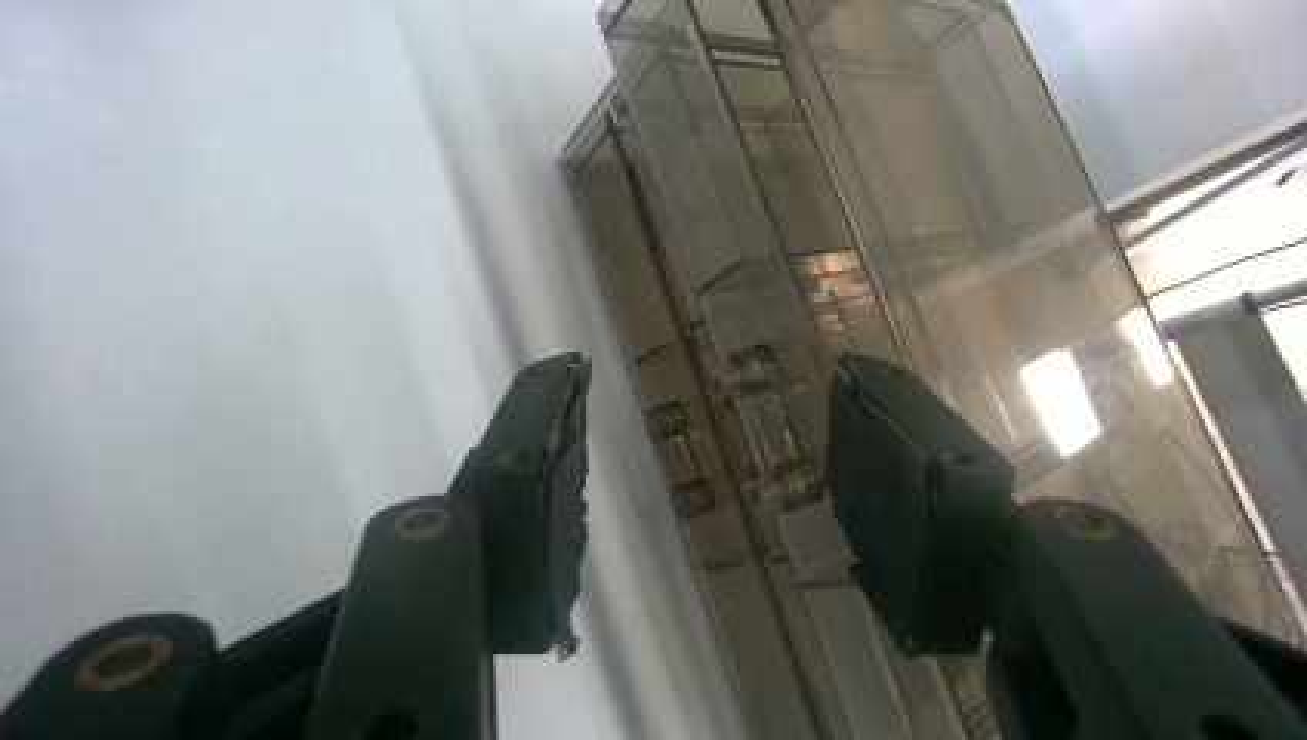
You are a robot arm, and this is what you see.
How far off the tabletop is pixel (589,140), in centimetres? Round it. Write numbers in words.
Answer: two centimetres
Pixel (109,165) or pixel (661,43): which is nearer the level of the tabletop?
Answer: pixel (109,165)
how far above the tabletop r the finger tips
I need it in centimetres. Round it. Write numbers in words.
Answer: ten centimetres
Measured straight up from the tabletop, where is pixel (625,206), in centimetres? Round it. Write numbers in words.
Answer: three centimetres
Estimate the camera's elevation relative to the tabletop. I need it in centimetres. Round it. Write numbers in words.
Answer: twenty centimetres
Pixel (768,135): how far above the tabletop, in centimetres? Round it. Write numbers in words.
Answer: nine centimetres
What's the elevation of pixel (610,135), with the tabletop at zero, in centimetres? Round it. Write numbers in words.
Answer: three centimetres
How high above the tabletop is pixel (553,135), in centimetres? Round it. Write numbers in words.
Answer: zero centimetres
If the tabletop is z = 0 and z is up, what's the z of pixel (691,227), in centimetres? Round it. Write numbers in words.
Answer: six centimetres
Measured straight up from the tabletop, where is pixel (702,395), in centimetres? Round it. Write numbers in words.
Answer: three centimetres
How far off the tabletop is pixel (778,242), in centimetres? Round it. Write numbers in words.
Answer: eight centimetres
